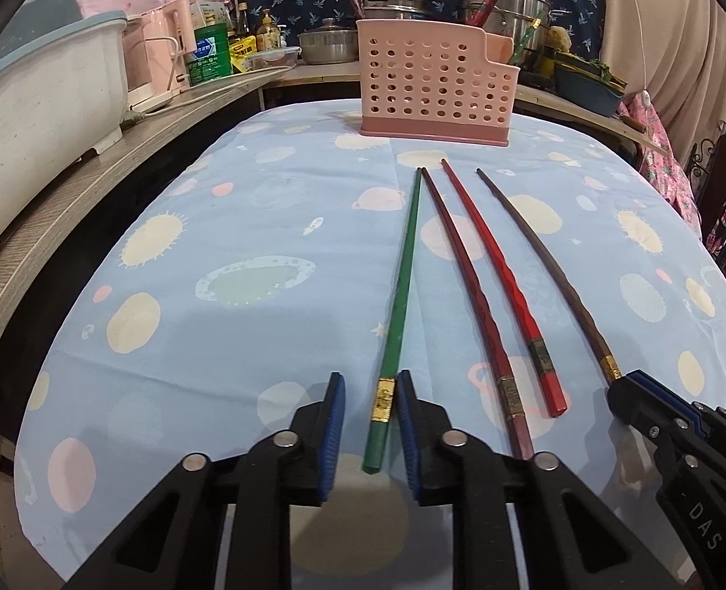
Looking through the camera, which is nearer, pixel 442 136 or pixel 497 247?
pixel 497 247

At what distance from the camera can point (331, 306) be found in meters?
0.158

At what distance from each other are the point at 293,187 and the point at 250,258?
8.8cm

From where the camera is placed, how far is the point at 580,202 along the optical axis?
0.752 feet

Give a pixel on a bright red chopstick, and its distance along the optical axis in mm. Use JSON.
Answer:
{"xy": [510, 288], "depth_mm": 158}

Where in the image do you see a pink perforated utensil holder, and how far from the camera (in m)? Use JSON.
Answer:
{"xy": [432, 86], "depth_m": 0.272}

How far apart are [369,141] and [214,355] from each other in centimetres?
27.3

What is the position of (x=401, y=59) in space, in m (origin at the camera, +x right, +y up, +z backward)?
(0.039, 0.252, -0.254)

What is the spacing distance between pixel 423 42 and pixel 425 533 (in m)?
0.385

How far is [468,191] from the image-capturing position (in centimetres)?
23.1

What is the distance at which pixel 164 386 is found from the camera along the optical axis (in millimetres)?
127

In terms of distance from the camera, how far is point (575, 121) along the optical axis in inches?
21.05

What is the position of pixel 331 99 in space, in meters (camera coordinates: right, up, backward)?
(-0.070, 0.432, -0.572)

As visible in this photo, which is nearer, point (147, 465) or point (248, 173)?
point (147, 465)

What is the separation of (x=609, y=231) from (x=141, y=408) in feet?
1.179

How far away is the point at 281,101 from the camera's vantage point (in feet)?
1.920

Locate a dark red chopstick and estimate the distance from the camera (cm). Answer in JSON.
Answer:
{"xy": [480, 304], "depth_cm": 15.1}

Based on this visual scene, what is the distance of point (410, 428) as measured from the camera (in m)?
0.085

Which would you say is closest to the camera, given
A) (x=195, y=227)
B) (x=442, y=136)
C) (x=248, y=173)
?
(x=195, y=227)

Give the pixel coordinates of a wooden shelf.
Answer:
[71, 192]

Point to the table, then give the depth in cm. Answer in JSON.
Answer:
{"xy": [219, 276], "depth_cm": 17.6}

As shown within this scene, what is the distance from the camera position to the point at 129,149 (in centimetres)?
21.7
